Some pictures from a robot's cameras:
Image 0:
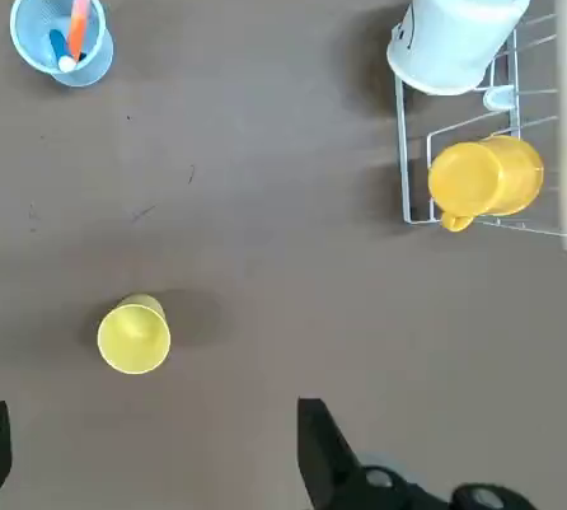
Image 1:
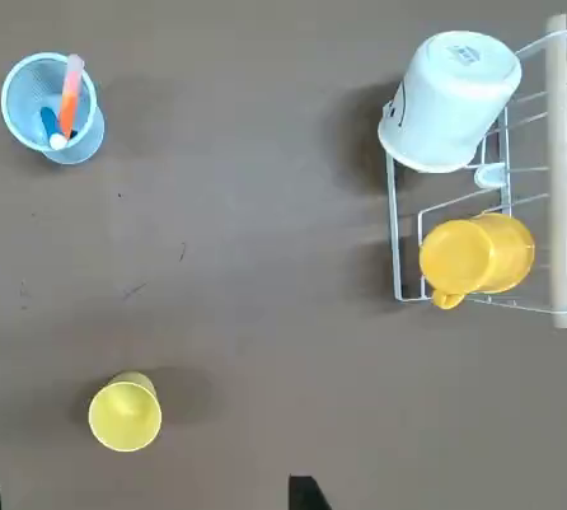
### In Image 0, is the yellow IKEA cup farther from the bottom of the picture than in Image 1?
Yes

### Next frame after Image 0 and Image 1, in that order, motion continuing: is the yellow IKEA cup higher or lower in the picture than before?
Lower

